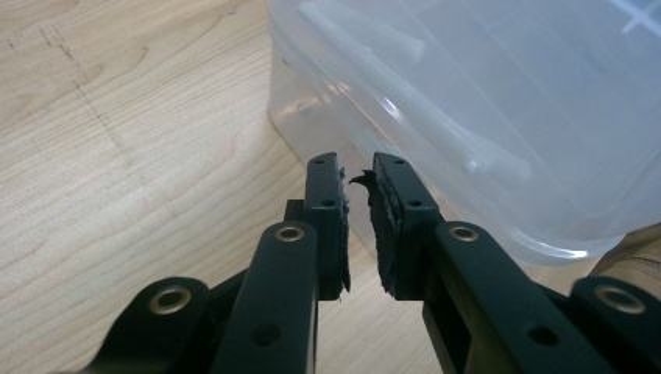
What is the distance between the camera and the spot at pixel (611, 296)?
About 6.1 centimetres.
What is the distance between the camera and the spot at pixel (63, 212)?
About 21.0 centimetres.
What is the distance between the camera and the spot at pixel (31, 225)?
About 20.5 centimetres.
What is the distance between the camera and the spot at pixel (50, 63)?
About 23.5 centimetres.
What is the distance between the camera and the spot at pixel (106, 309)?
About 20.1 centimetres.
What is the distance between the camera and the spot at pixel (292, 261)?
About 6.8 centimetres.
